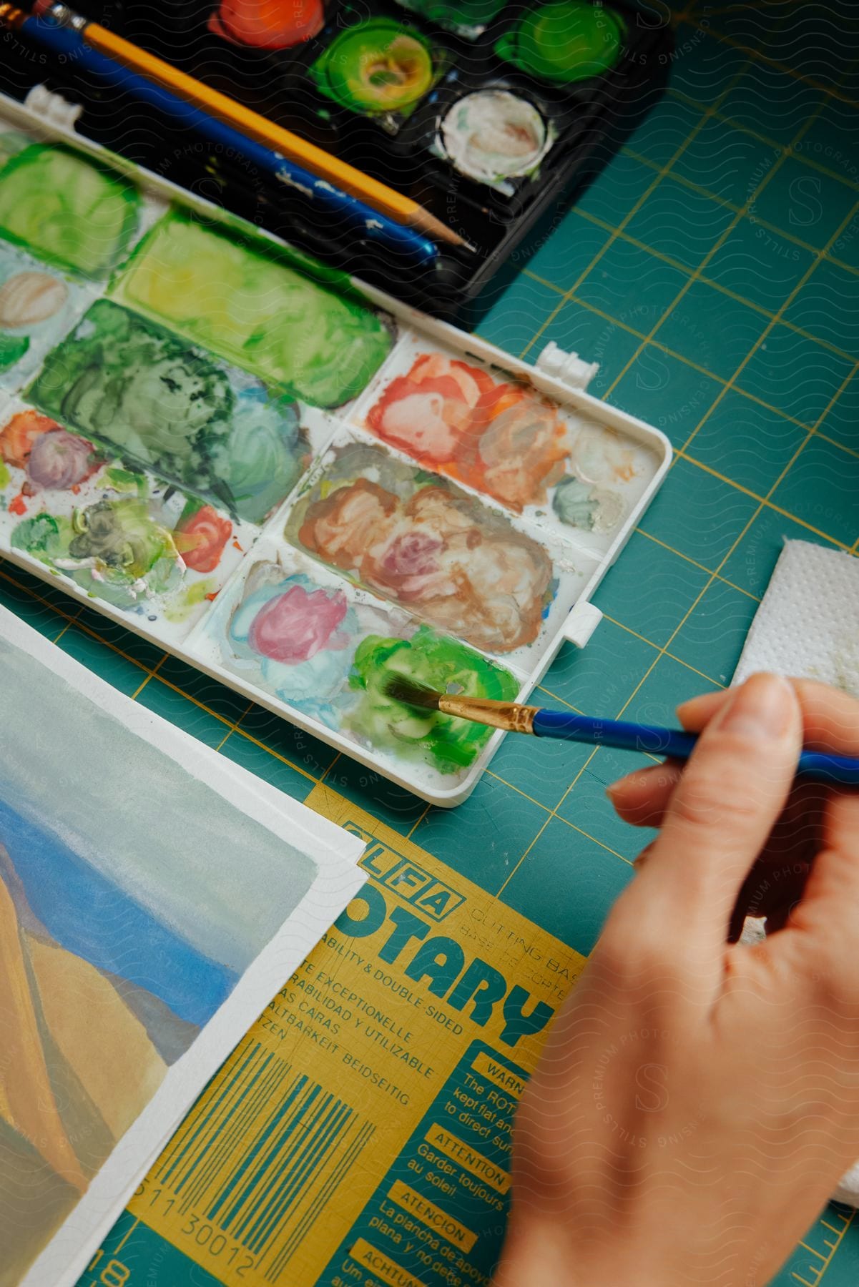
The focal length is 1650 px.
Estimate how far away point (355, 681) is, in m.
0.362
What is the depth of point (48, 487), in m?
0.378
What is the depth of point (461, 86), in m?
0.387
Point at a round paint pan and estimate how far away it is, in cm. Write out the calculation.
Position in the image: (376, 68)
Opposite edges: (310, 72), (433, 64)
Apparent size = sqrt((433 - 310)^2 + (72 - 64)^2) = 123 px
Actual size ≈ 2.9 cm
Depth = focal length * actual size / apparent size = 1650 * 2.9 / 123 = 38.9 cm
